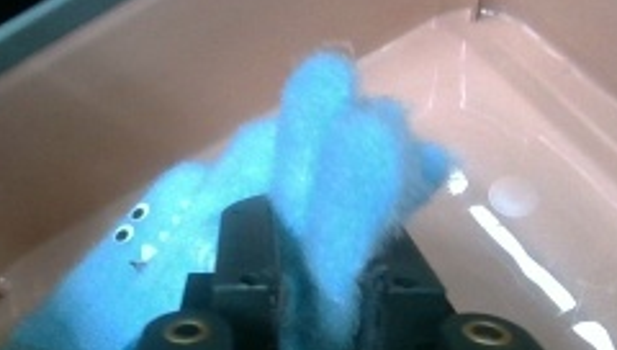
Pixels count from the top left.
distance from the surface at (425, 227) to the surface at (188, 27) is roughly 10.6 cm
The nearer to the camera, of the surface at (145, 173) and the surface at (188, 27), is the surface at (188, 27).
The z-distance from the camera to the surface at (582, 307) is 17.7 cm.
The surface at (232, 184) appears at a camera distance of 12.7 cm.
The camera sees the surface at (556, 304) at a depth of 17.8 cm.
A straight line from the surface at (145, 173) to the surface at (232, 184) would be 10.8 cm long.
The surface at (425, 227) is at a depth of 19.8 cm.
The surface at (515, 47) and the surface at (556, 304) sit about 10.3 cm from each other.
